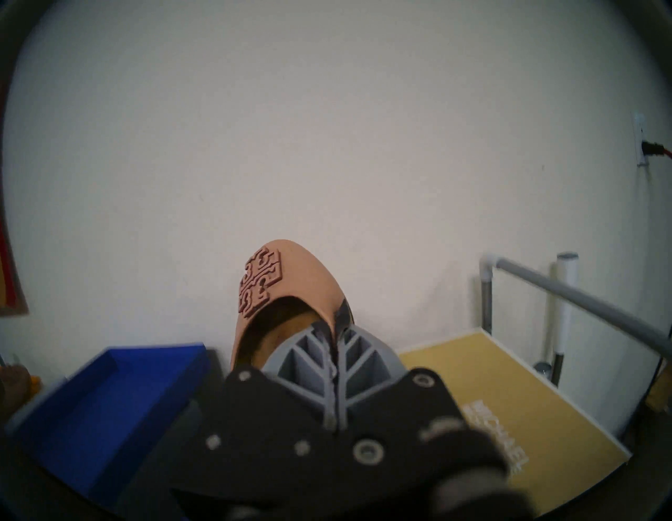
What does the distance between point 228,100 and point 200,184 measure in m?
0.098

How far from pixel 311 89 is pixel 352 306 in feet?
0.859

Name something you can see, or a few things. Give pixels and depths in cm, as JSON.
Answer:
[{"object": "gold box", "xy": [491, 382], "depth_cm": 21.2}]

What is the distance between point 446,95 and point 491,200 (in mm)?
143

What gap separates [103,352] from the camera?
0.320 m

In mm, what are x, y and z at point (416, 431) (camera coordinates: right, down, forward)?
(20, 41, 55)

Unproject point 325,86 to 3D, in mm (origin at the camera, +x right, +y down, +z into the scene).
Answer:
(-8, -187, 267)

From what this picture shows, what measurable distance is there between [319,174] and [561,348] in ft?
1.453

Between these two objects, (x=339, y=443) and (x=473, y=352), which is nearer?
(x=339, y=443)

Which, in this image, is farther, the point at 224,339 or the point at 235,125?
the point at 224,339

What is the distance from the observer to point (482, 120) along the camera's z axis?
288 mm

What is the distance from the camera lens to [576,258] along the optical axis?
0.301m

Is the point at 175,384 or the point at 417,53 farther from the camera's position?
the point at 417,53

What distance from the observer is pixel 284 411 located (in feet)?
0.204

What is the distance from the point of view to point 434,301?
0.340 metres

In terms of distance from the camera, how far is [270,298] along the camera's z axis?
0.139 meters

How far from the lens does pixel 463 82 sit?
27.6 cm

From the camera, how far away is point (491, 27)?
0.850 feet
